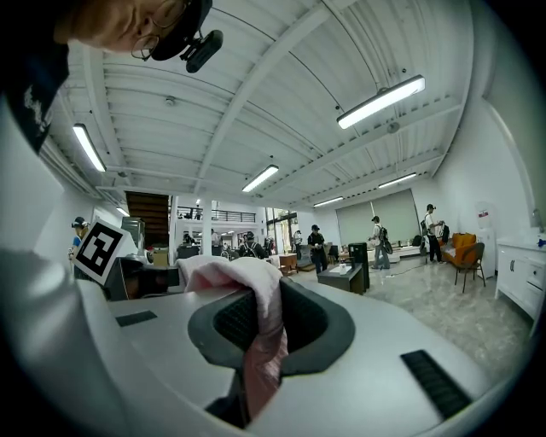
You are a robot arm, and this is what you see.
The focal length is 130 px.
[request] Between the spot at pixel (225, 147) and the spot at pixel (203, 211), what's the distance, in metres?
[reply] 2.05 m
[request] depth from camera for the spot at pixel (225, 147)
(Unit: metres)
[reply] 2.04 m
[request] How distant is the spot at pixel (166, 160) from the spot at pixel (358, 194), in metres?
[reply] 5.66 m
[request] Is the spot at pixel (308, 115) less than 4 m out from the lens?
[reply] yes
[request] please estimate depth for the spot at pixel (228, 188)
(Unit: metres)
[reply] 3.64 m
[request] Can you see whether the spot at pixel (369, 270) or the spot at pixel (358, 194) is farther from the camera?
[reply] the spot at pixel (358, 194)
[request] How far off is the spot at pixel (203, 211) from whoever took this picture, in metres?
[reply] 3.37 m
